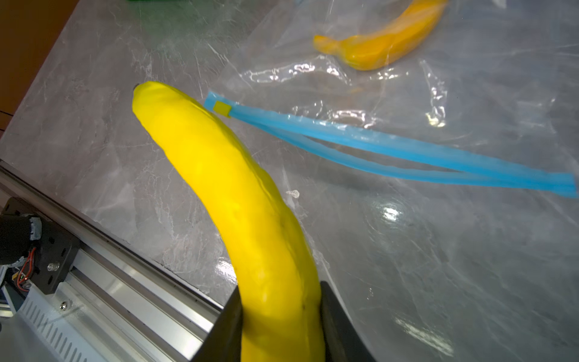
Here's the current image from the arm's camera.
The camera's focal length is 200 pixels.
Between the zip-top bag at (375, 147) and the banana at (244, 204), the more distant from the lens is the zip-top bag.
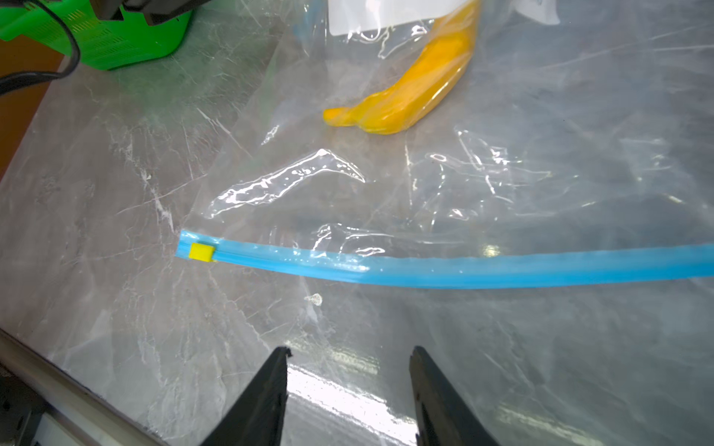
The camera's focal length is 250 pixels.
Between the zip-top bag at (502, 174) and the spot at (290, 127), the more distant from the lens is the spot at (290, 127).
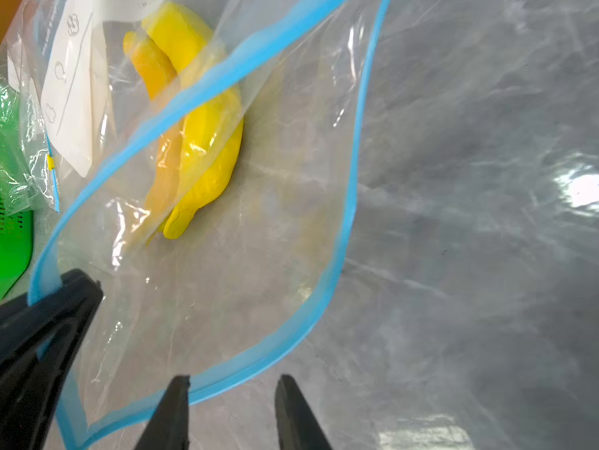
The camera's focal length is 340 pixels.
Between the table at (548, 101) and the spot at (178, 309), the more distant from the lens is the spot at (178, 309).
